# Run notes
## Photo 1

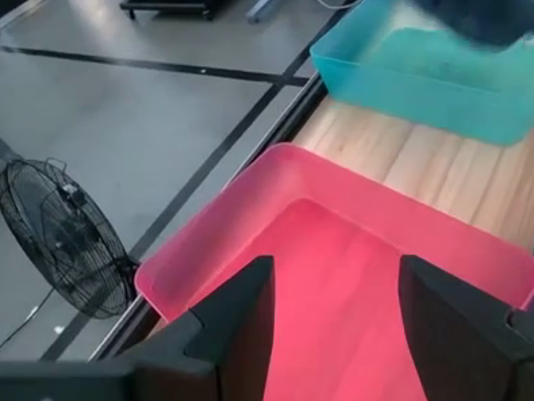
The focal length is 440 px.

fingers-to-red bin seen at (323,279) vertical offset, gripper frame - 5.5 inches down
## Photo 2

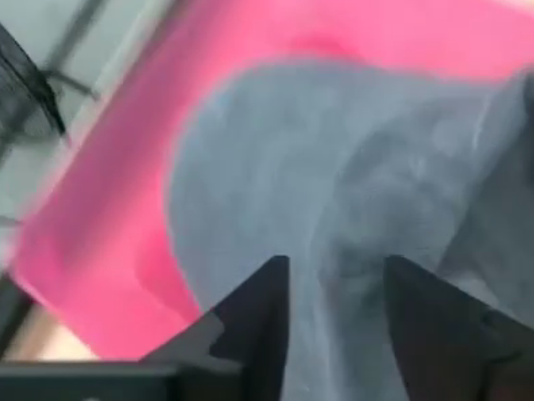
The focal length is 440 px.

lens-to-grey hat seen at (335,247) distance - 4.4 inches
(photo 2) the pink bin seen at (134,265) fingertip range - 5.8 inches
